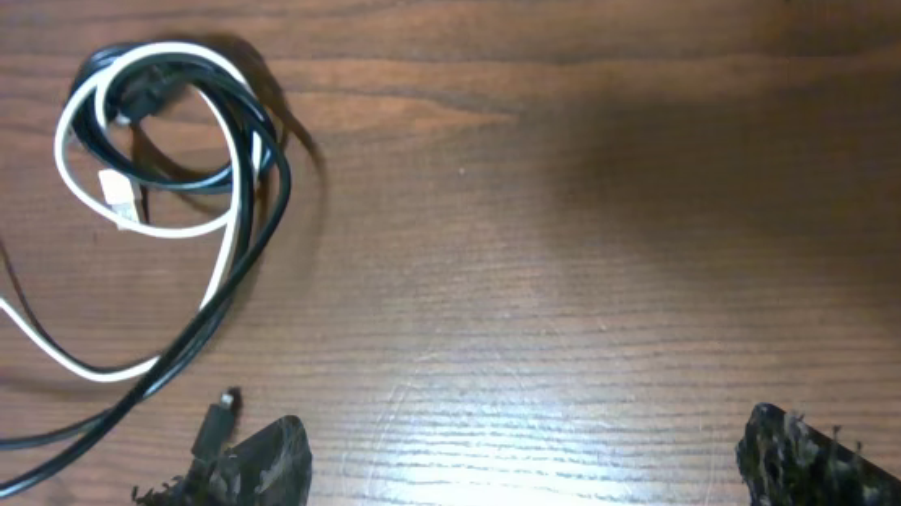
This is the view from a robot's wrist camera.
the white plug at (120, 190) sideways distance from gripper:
left: 0.172 metres
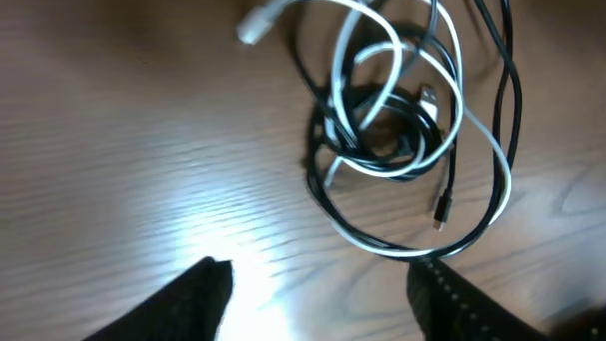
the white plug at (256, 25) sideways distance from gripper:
left: 0.034 metres
